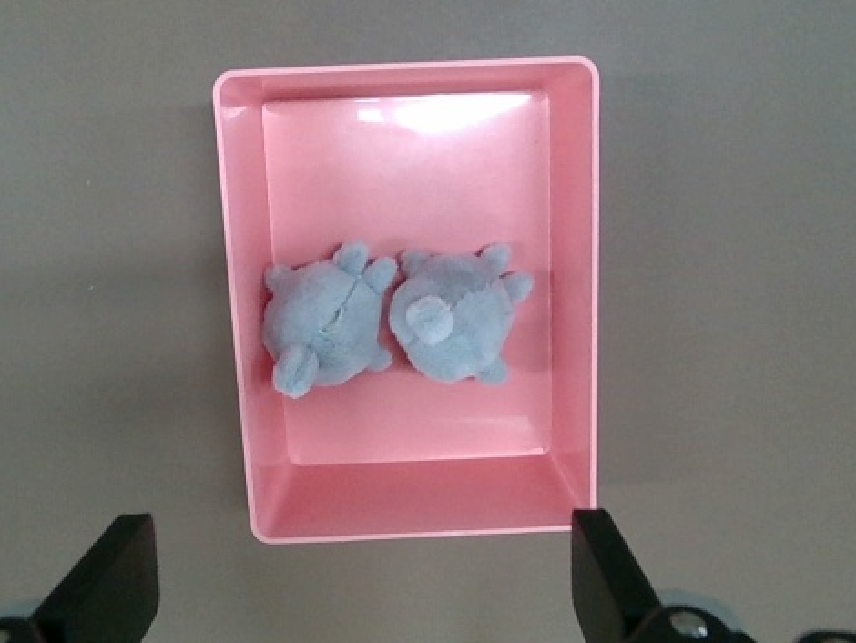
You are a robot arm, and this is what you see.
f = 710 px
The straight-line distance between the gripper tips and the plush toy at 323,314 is 34 cm.
